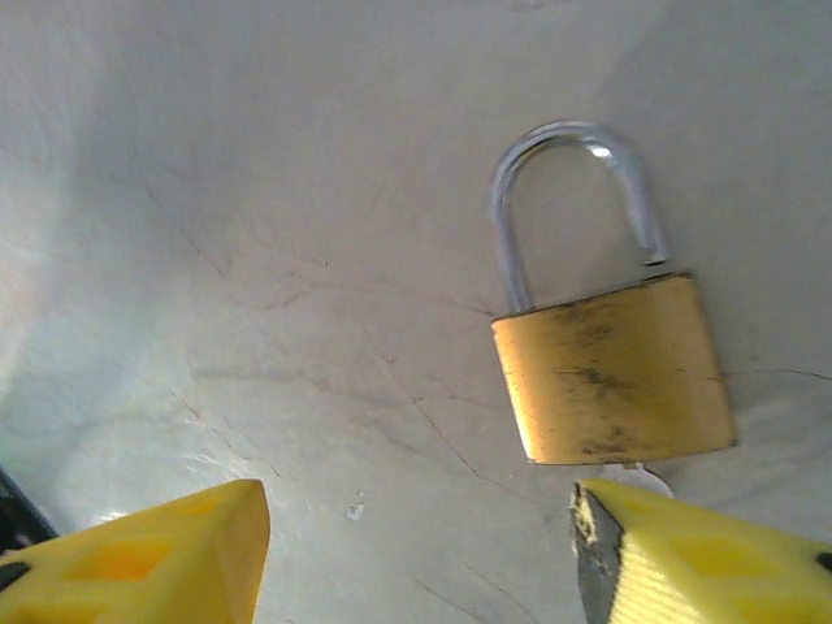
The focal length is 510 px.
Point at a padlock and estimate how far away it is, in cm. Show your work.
Location: (614, 380)
Endpoints: (492, 324), (688, 271)
Span in pixels = √((688 − 492)² + (324 − 271)²) = 203 px
Real span ≈ 4.6 cm
Depth = focal length × real span / span in pixels = 510 × 4.6 / 203 = 11.6 cm
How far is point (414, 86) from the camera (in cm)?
14.9
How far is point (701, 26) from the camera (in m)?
0.112
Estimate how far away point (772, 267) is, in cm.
11.1
